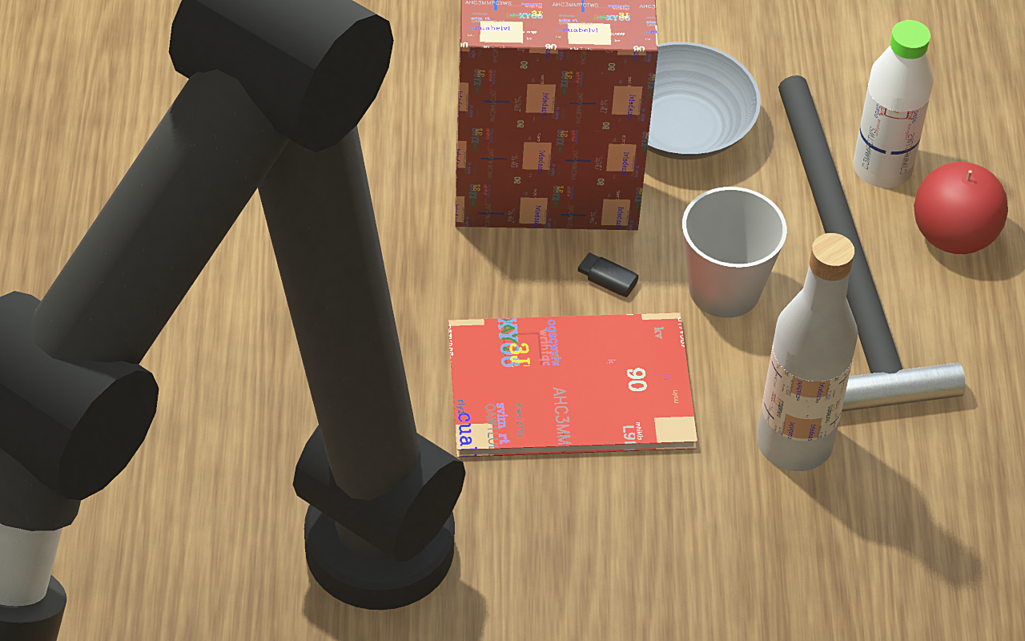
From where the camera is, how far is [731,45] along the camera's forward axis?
239.4cm

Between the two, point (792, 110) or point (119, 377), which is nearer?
point (119, 377)

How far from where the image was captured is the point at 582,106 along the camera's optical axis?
2142 millimetres

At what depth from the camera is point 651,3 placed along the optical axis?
2123 mm

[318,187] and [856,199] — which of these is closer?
[318,187]

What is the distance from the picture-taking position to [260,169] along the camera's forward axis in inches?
60.22

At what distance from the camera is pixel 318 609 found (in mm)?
2026

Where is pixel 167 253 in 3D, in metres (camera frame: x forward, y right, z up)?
(1.523, -0.190, 0.037)

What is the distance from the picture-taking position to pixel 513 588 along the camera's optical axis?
2043mm

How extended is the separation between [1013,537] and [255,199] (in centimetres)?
67.0

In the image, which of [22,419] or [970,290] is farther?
[970,290]

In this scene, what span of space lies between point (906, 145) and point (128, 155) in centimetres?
64.2

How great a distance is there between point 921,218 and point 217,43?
0.878m

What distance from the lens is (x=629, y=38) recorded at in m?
2.099

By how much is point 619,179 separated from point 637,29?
15.0 cm

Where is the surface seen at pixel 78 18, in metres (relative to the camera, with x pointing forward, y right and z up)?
(2.385, -0.374, 0.260)

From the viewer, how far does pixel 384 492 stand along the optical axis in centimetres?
193.8
